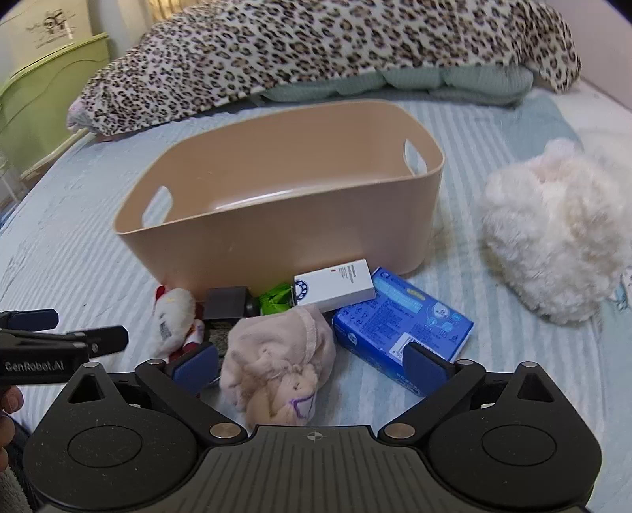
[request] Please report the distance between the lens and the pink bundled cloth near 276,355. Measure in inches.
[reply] 6.9 in
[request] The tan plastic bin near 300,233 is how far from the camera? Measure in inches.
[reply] 8.4 in
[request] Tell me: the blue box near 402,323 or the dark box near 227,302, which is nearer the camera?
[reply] the blue box
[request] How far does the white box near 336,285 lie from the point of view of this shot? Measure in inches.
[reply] 8.9 in
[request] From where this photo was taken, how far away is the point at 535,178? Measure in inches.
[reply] 8.1 in
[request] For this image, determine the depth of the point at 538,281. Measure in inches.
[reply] 7.7 in
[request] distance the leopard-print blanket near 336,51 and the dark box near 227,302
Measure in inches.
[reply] 22.3 in
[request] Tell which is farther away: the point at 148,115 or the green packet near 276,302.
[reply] the point at 148,115
